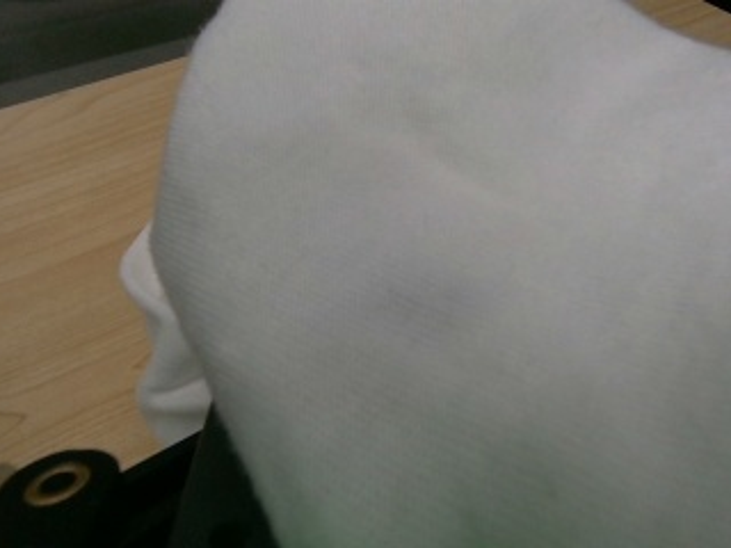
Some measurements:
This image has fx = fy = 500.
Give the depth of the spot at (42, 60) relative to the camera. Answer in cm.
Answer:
137.2 cm
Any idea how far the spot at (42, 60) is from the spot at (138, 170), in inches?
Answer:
57.9 in
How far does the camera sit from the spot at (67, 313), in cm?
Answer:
19.5 cm
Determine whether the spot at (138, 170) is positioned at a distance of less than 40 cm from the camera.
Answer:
Yes
